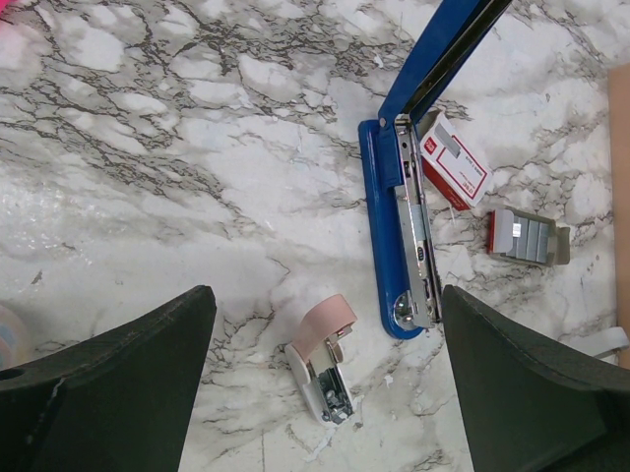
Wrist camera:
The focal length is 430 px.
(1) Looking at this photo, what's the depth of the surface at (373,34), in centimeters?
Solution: The camera is 29.4 cm from the surface at (373,34).
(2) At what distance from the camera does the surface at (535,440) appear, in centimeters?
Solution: The surface at (535,440) sits about 7.4 cm away.
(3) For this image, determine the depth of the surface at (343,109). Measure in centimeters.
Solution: 28.3 cm from the camera.
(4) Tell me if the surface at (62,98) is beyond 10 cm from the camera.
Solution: Yes
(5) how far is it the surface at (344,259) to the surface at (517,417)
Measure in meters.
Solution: Close to 0.202 m.
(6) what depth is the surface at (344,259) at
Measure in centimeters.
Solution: 28.1 cm.
